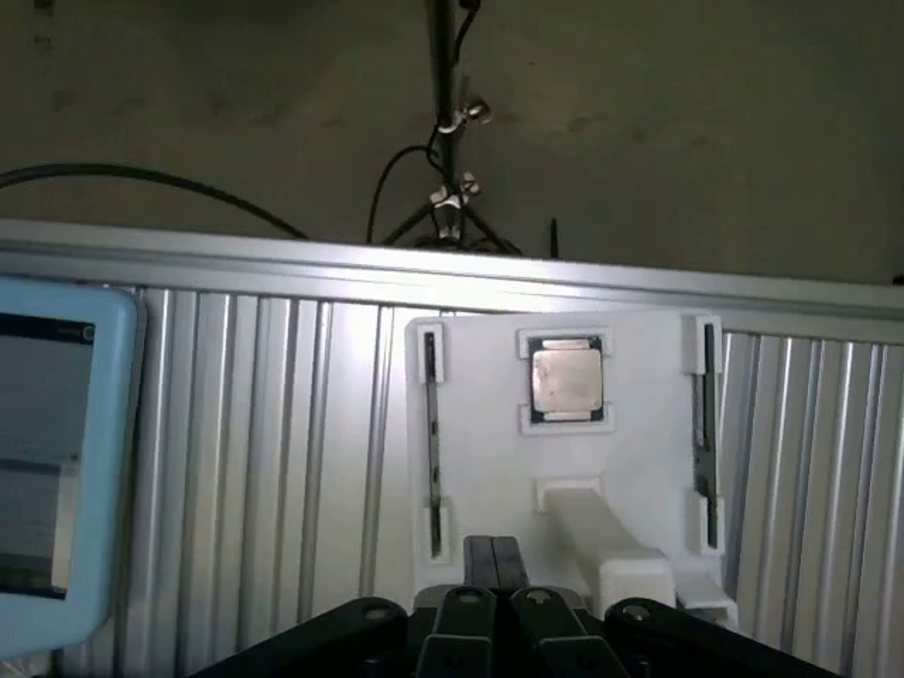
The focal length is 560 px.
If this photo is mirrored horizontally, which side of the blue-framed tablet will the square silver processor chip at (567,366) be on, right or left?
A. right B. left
B. left
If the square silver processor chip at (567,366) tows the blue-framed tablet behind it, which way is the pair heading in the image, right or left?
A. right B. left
A. right
